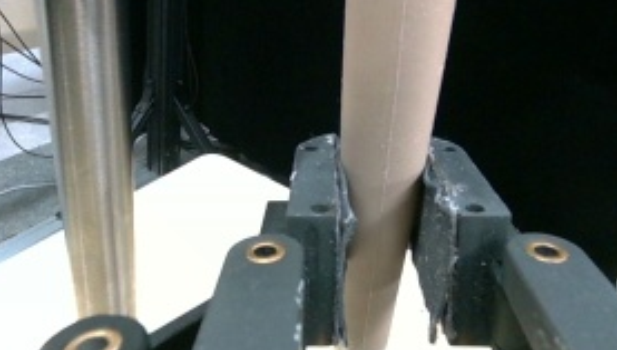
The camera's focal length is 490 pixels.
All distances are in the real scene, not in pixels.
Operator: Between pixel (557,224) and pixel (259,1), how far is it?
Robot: Looks like 90.4 centimetres.
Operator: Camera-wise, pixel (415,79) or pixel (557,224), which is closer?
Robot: Pixel (415,79) sits closer.
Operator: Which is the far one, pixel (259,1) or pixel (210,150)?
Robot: Pixel (210,150) is further.
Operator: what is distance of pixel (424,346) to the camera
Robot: About 48.0 centimetres.
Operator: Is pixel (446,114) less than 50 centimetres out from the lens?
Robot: No.
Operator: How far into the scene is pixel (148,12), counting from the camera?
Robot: That's 134.7 centimetres.
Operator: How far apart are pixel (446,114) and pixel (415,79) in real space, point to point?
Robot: Around 107.5 centimetres.
